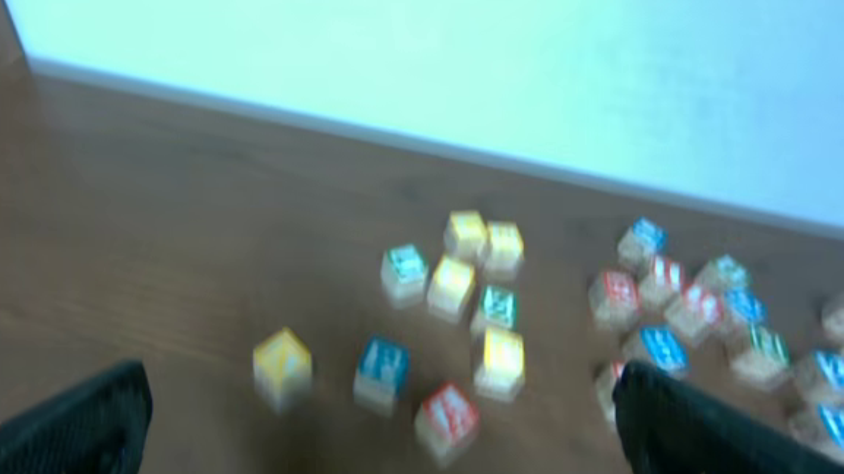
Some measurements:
Compute the lateral displacement of the yellow block located at (280, 356) from the center of the fingertips.
[A] 6.8 centimetres left
[B] 6.8 centimetres right
=> [A] 6.8 centimetres left
How far ahead of your fingertips is the yellow block located at (280, 356), counting only the way the gripper faces?
[A] 18.2 centimetres
[B] 9.0 centimetres
=> [A] 18.2 centimetres
